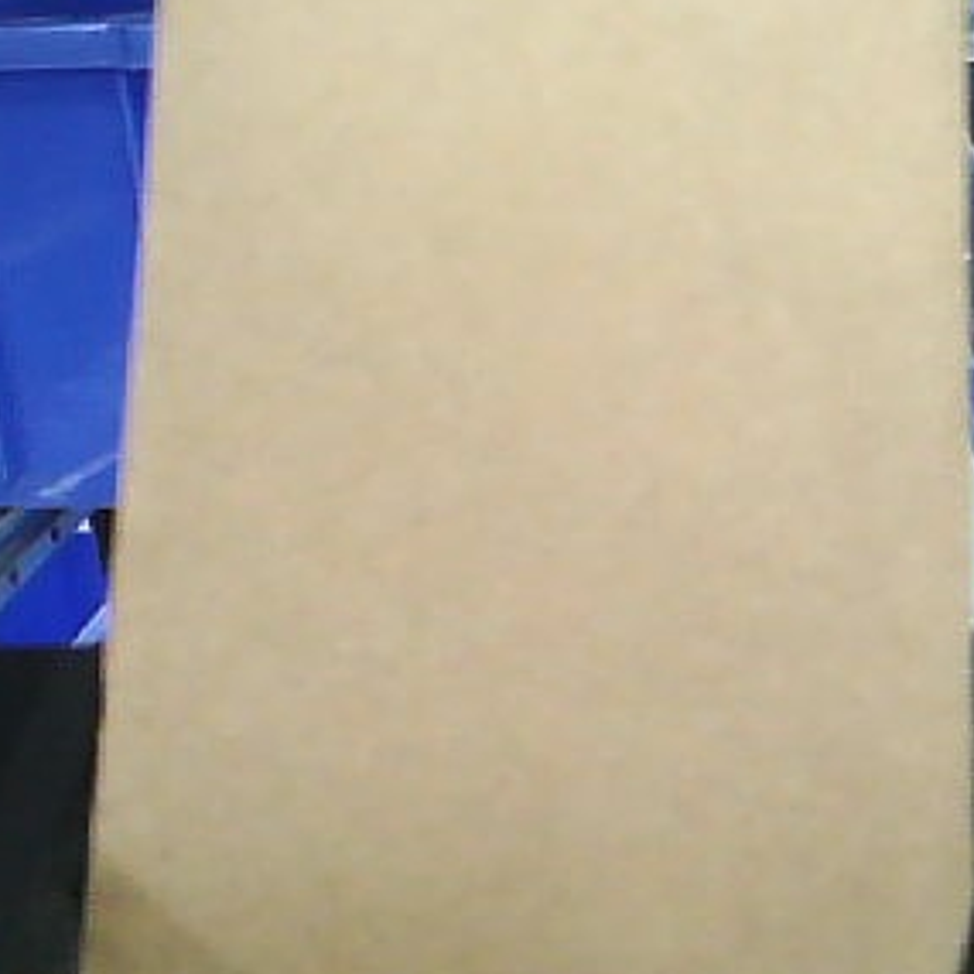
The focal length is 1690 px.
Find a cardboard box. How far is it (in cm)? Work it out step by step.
Position in the image: (534, 309)
Endpoints: (138, 341), (968, 341)
Size in the image = 968 − 138 = 830 px
Physical size ≈ 4.4 cm
Distance from the camera = focal length × physical size / size in the image = 1690 × 4.4 / 830 = 9.0 cm
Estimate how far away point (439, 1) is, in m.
0.09
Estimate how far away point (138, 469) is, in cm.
9.2
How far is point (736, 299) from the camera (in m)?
0.09
